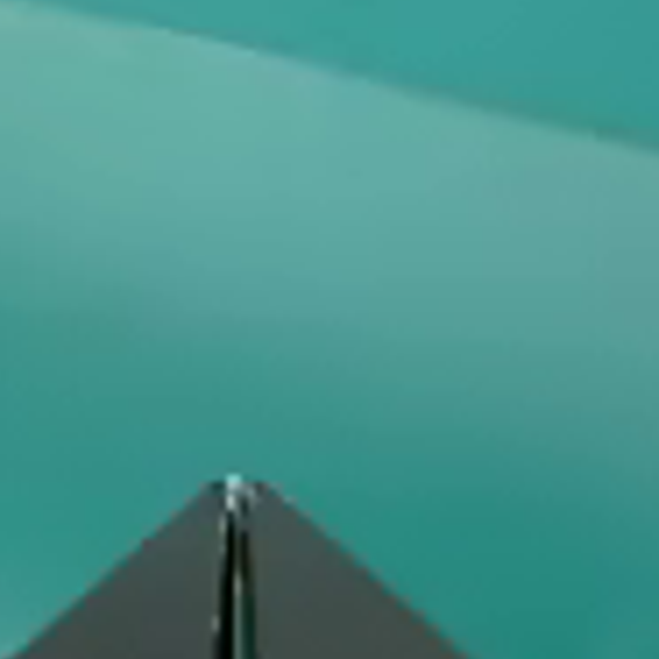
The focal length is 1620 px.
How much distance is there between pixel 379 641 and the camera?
0.427 ft

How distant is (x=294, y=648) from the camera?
13.2cm

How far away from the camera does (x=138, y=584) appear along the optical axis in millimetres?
141

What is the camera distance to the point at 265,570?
0.475 ft

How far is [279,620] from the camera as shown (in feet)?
0.448
